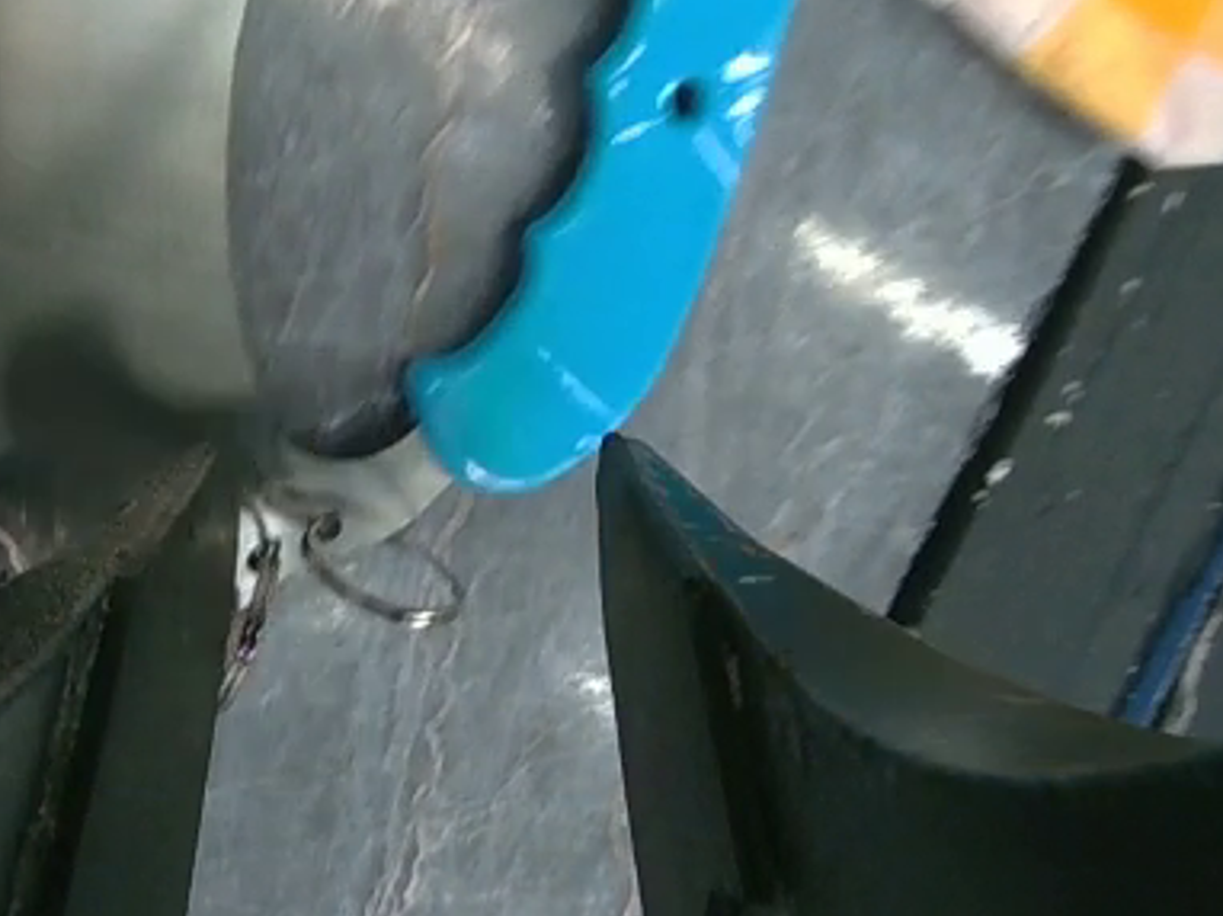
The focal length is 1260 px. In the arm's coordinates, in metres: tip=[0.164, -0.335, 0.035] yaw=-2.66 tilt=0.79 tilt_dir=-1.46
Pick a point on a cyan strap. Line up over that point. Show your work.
Cyan strap: pixel (648, 78)
Going straight down, the gripper lands at: (361, 419)
Gap right in the image ≈ 0.038 m
Gap up in the image ≈ 0.045 m
Image right, in the arm's axes = (cos(yaw), sin(yaw)) = (cos(-2.66), sin(-2.66)) = (-0.886, -0.463)
Image up, in the arm's axes = (-sin(yaw), cos(yaw)) = (0.463, -0.886)
Move = gap right * image right + gap up * image up = 0.038 * (-0.886, -0.463) + 0.045 * (0.463, -0.886) = (-0.013, -0.057) m
Target = tip + move = (0.164, -0.335) + (-0.013, -0.057) = (0.151, -0.392) m
Distance to move = sqrt((-0.013)^2 + (-0.057)^2) = 0.058 m
Lined up to begin with (within 0.02 m)? 0.058 >= 0.02, so no
